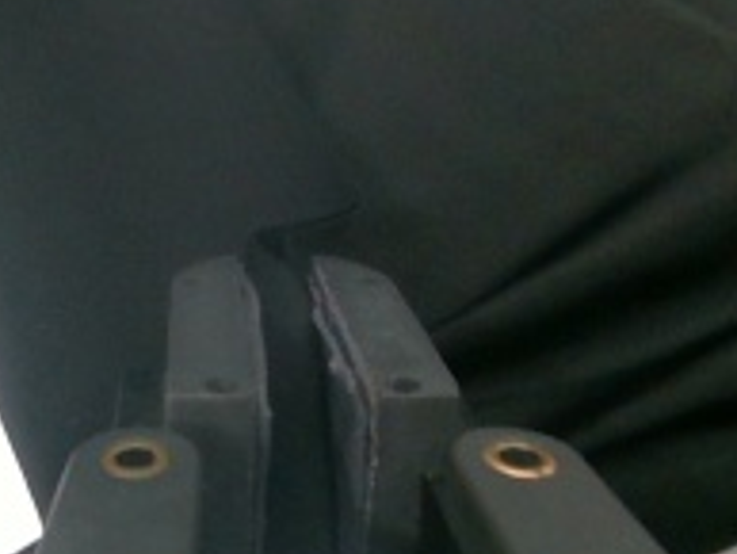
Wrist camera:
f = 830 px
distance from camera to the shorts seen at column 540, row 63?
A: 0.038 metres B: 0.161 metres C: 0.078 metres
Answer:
B: 0.161 metres
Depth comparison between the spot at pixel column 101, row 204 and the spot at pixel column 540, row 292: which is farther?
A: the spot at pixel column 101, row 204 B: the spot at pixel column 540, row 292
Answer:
A: the spot at pixel column 101, row 204
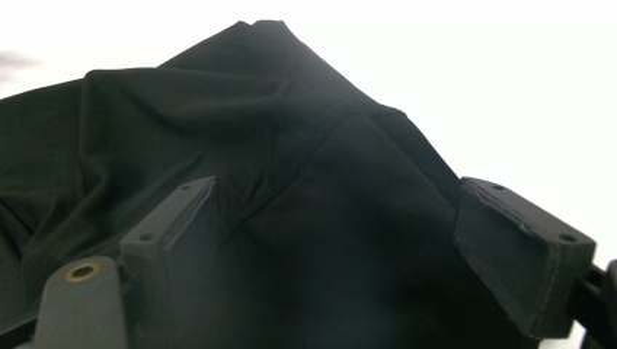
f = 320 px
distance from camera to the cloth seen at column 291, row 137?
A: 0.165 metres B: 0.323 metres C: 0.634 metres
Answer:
A: 0.165 metres
